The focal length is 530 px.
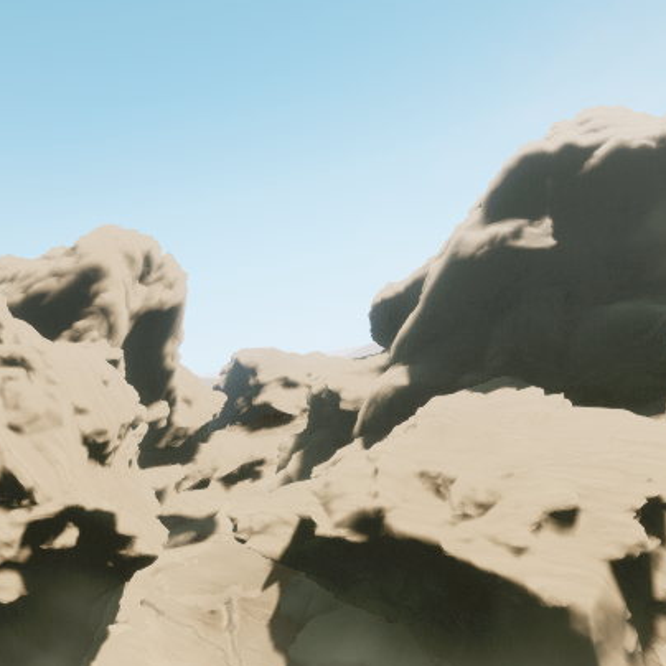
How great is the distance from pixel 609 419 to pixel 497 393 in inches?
459

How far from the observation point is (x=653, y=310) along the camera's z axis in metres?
59.9

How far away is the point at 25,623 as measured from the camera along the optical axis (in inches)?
1467

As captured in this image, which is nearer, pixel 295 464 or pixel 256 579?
pixel 256 579

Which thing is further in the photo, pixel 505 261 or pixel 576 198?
pixel 576 198

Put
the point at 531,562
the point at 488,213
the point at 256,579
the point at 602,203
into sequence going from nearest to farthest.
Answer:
the point at 531,562 < the point at 256,579 < the point at 602,203 < the point at 488,213

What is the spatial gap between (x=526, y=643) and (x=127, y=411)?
39.9 metres

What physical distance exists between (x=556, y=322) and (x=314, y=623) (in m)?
41.8

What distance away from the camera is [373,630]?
4946cm

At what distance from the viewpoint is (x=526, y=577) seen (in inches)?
1328

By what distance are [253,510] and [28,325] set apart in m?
35.1

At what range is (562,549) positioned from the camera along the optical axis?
3515 centimetres

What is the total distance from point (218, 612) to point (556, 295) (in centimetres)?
5446

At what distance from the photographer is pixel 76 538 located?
3806 centimetres

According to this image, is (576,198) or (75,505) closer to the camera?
(75,505)

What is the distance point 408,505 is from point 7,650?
101 ft

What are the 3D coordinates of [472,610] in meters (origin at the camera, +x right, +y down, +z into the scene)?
(8.46, 17.45, 35.76)

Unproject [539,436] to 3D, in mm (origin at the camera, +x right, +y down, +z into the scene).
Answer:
(16765, 8440, 47113)

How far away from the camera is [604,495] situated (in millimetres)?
37687

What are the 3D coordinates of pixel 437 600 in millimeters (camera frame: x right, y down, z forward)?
(6602, 17659, 37159)

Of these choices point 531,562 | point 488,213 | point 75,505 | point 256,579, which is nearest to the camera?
point 531,562

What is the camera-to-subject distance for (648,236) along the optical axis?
65821mm

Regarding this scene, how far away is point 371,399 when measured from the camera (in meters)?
72.8
